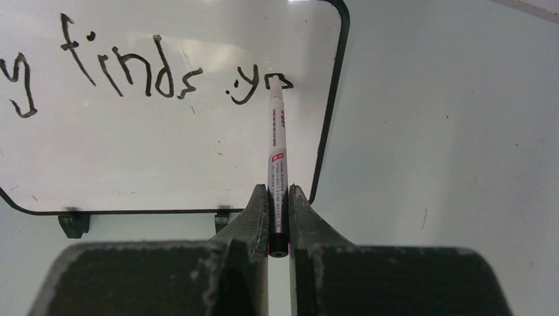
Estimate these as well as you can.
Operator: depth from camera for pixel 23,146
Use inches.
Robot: Approx. 9.1 inches
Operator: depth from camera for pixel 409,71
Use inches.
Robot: Approx. 14.0 inches
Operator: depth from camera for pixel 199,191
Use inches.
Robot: Approx. 11.1 inches
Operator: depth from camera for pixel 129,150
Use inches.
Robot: Approx. 9.6 inches
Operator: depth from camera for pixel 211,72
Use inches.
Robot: Approx. 8.0 inches
